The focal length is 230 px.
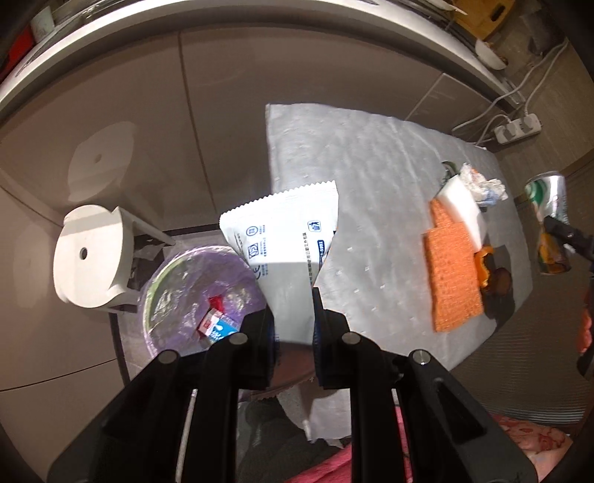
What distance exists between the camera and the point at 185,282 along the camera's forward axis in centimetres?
36.0

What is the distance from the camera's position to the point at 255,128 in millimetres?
402

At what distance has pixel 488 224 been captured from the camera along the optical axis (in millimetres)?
305

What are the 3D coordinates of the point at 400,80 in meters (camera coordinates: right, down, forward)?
(0.195, -0.293, 0.304)

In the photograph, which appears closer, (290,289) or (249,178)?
(290,289)

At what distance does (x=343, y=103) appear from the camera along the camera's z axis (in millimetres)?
364

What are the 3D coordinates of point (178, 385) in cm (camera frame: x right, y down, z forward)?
(-3.7, 4.7, 5.7)

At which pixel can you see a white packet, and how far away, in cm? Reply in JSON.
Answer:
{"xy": [286, 237], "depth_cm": 12.2}

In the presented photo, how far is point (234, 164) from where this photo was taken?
1.656 ft

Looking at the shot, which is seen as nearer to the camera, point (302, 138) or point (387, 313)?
point (387, 313)

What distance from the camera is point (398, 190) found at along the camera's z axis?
0.271m

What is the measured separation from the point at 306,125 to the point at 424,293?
26.0 cm

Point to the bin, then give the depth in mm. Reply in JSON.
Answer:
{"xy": [177, 282], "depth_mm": 351}

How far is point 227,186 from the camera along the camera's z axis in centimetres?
59.8

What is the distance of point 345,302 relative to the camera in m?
0.219

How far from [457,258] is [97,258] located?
0.714 metres

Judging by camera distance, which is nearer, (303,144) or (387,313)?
(387,313)

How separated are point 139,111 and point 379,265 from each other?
1.395ft

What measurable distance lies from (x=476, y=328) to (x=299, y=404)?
274mm
